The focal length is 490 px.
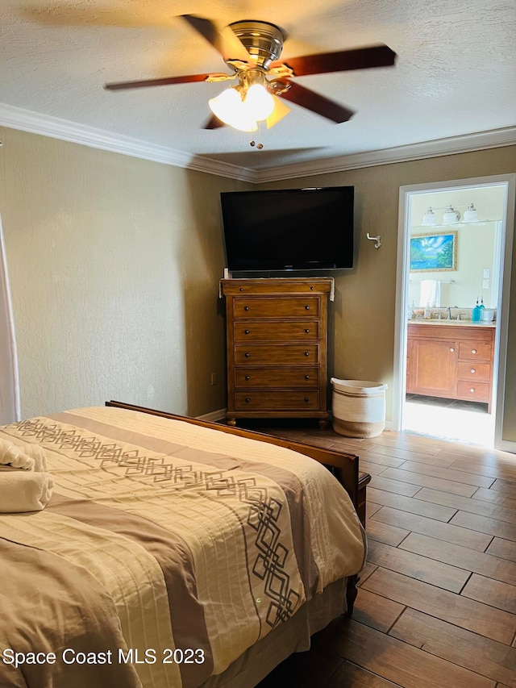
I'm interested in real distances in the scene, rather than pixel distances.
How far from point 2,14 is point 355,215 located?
320 cm

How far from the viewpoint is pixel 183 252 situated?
14.3 feet

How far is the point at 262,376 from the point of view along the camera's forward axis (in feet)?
14.6

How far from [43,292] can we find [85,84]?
4.44ft

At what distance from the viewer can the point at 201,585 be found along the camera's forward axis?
1256 millimetres

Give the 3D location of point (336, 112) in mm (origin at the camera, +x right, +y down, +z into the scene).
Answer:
(415, -1221, 2594)

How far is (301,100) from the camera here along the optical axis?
239 centimetres

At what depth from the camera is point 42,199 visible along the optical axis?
330 centimetres

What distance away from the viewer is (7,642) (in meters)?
0.91

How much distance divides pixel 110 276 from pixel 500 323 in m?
3.03

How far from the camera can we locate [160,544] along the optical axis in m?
1.23

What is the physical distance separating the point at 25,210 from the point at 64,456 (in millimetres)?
2040

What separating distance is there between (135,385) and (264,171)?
247 cm

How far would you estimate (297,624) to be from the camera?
1664 mm

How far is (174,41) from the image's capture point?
2.19m

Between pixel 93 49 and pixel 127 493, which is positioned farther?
pixel 93 49

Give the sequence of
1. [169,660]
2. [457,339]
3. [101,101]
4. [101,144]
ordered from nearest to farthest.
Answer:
1. [169,660]
2. [101,101]
3. [101,144]
4. [457,339]

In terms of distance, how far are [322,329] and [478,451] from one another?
1.62m

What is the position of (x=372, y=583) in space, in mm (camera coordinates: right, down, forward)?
(513, 1076, 2209)

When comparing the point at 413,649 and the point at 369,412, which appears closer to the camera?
the point at 413,649

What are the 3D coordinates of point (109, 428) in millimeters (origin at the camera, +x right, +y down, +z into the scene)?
(-665, 379, 2197)

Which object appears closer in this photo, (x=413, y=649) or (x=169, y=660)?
(x=169, y=660)

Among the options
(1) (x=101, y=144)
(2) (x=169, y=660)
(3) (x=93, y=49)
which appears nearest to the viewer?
(2) (x=169, y=660)
